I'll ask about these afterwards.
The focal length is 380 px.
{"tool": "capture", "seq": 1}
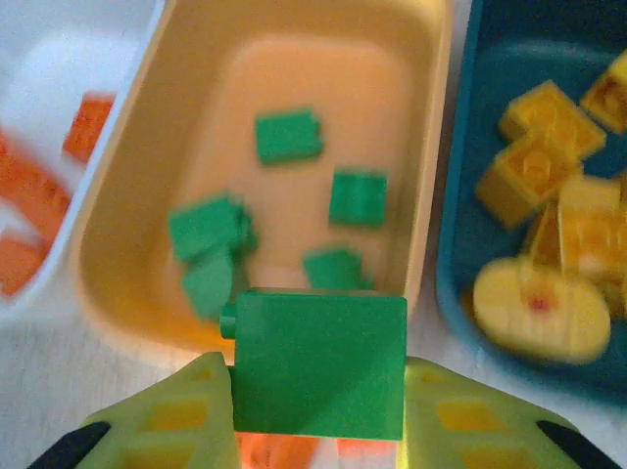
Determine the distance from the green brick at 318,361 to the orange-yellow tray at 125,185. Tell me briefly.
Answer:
~16.9 centimetres
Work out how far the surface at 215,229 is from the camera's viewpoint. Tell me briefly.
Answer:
The depth is 21.1 centimetres.
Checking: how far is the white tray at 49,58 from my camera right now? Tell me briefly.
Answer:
30.0 centimetres or so.
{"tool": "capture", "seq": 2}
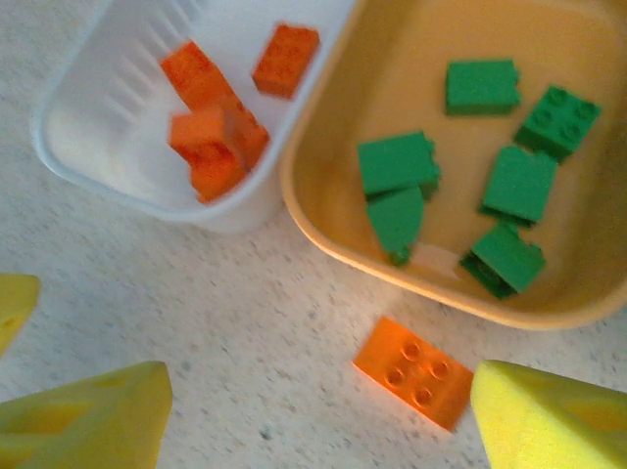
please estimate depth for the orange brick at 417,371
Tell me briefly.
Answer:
Somewhere near 19.2 centimetres.
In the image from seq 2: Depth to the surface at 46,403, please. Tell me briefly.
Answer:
It's roughly 7.0 centimetres from the lens.
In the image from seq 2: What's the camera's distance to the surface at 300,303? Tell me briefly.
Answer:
Estimated at 23.5 centimetres.
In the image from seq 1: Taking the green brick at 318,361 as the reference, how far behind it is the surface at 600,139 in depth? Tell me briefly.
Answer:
The surface at 600,139 sits 13.4 centimetres further back.
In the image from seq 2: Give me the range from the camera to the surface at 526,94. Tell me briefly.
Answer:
24.0 centimetres from the camera.
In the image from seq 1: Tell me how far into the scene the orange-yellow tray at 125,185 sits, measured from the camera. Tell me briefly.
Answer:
Depth: 20.5 centimetres.
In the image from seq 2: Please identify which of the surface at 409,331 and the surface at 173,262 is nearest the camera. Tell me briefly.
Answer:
The surface at 409,331 is closest.
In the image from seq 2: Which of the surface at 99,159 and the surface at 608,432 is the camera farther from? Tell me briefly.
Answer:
the surface at 99,159
